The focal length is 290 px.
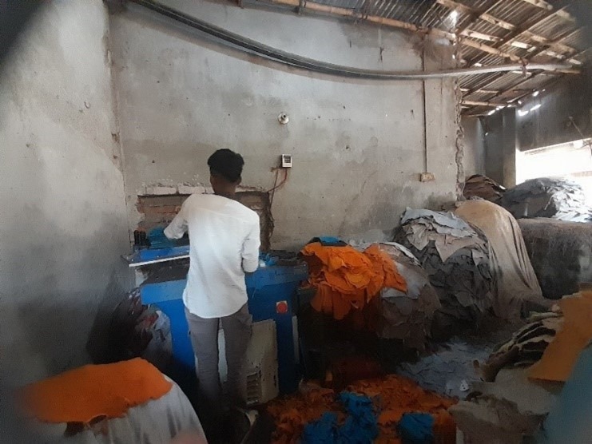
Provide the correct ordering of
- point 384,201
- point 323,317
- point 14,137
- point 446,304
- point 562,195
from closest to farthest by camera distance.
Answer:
point 14,137 → point 323,317 → point 446,304 → point 384,201 → point 562,195

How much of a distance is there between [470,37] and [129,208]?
4544 millimetres

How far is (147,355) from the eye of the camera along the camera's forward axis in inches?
72.3

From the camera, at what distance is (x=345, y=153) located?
11.0 ft

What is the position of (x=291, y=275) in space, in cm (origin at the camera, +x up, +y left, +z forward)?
(-36, 3, 197)

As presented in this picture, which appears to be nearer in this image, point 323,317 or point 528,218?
point 323,317

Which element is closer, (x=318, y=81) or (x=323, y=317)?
(x=323, y=317)

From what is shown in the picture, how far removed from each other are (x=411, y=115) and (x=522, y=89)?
4.19m

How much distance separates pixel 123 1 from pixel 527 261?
490 centimetres

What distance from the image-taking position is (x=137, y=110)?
97.8 inches

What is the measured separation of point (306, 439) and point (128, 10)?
3396 mm

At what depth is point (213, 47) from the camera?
107 inches

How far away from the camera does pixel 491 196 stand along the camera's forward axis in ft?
18.6

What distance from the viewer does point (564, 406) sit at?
756 millimetres

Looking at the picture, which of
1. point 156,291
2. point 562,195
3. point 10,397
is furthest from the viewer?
point 562,195

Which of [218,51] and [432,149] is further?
[432,149]

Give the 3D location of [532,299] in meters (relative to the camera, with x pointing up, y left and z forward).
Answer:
(-0.81, -2.49, 3.10)

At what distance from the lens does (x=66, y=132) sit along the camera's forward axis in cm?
156

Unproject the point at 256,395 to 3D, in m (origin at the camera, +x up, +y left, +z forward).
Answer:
(-1.11, 0.26, 1.88)

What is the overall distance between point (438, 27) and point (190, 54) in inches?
118

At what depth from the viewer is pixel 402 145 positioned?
11.9 ft

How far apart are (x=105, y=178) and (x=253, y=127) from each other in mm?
1405

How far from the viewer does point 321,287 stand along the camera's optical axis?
2359 millimetres
